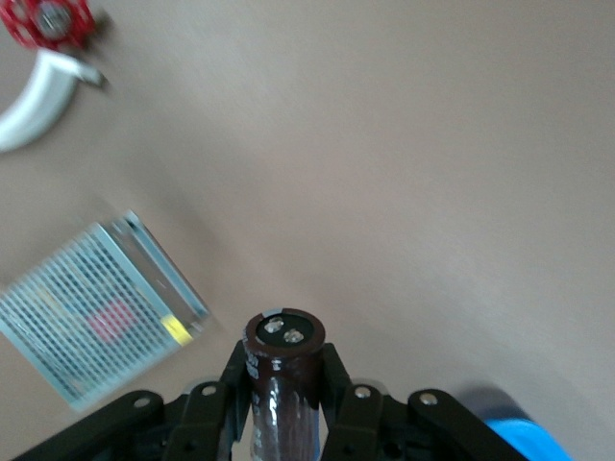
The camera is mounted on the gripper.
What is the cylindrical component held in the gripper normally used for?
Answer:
Storing electrical charge
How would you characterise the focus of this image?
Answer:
Somewhat blurry, especially the background objects
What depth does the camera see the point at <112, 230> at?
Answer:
approximately 0.255 m
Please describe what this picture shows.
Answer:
A black gripper holds a brown cylindrical capacitor above a plain beige surface, with a perforated metal box, a red wheel-shaped handle, a curved white piece and a partly visible blue object around it.
